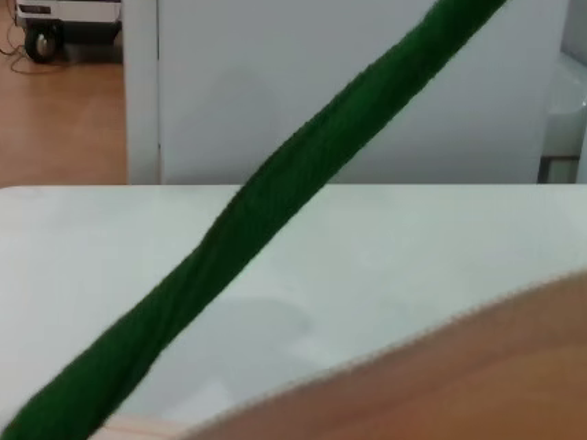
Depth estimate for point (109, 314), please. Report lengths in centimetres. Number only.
64.6
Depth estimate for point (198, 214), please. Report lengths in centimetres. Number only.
82.4
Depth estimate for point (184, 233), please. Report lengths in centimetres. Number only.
78.3
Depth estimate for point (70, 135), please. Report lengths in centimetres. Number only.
299.8
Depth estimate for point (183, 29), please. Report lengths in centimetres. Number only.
85.5
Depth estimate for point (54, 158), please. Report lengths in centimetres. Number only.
279.0
